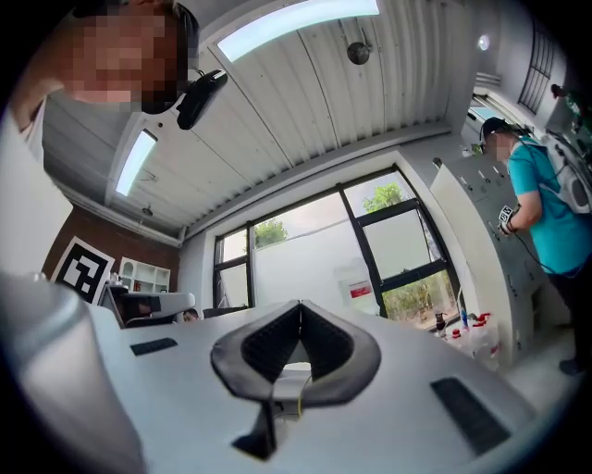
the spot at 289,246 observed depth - 1.91m
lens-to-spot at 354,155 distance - 1.56m
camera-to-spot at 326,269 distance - 1.62m
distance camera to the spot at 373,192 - 1.69m
